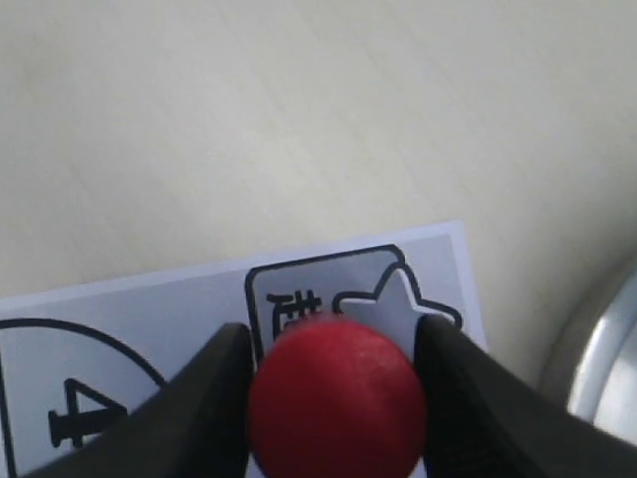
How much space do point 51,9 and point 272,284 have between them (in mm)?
109

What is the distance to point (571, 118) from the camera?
0.180 meters

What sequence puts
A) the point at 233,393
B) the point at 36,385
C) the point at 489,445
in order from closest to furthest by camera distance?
the point at 489,445, the point at 233,393, the point at 36,385

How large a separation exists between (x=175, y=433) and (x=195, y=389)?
0.043ft

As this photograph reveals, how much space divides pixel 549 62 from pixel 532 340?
8.7 centimetres

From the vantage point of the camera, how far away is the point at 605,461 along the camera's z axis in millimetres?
64

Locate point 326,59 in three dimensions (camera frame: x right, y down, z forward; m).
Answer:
(0.002, -0.056, 0.178)

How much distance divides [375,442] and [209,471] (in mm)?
34

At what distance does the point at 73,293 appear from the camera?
16.8cm

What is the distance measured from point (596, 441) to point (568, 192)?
12.2cm

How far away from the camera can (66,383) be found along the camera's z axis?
0.166 metres

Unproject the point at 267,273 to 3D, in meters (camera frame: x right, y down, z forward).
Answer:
(-0.015, 0.010, 0.171)

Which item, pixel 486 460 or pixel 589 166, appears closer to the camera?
pixel 486 460

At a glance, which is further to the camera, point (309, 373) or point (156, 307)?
point (156, 307)

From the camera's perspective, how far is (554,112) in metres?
0.180

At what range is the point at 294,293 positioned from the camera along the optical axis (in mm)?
171

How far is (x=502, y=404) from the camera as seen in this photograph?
8.1cm

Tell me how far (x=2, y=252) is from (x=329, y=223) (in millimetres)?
97

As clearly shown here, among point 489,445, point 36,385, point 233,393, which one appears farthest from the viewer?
point 36,385

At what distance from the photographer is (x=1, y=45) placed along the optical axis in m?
0.173

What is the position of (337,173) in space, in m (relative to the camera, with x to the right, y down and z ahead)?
(0.006, -0.020, 0.175)

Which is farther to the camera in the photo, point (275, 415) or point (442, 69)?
point (442, 69)

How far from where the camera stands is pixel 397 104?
17.7 centimetres
